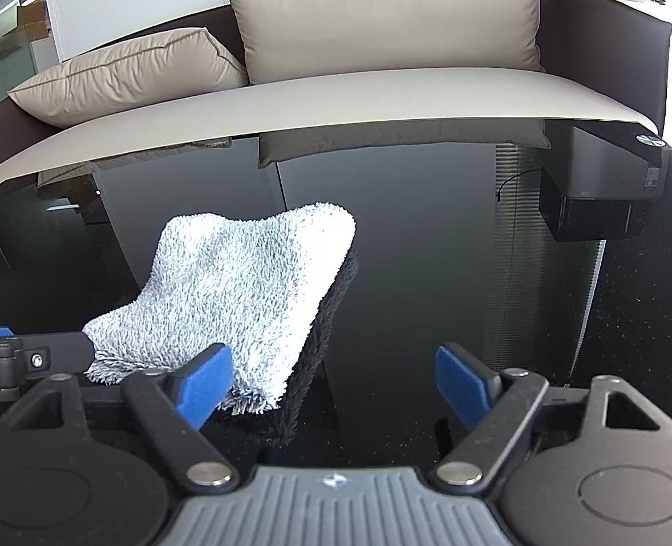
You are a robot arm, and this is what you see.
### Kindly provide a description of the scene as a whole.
The scene appears to be indoors, viewed from just behind a dark two-fingered gripper at the bottom of the frame. A shiny black surface extends ahead of it and reflects its surroundings, with a plush cloth resting on the left side. Beyond the surface is a sofa with a pale seat, dark sides and beige cushions.

### Please identify which of point x=126, y=49 and the towel near x=247, y=285 is nearest the camera.
towel near x=247, y=285

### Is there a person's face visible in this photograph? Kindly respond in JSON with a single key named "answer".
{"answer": "no"}

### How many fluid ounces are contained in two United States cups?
Two United States cups contain 16 fluid ounces.

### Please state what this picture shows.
The picture shows a robotic gripper with blue-padded fingers positioned before a fluffy light grey cloth on a glossy black surface, with a cushioned sofa behind it.

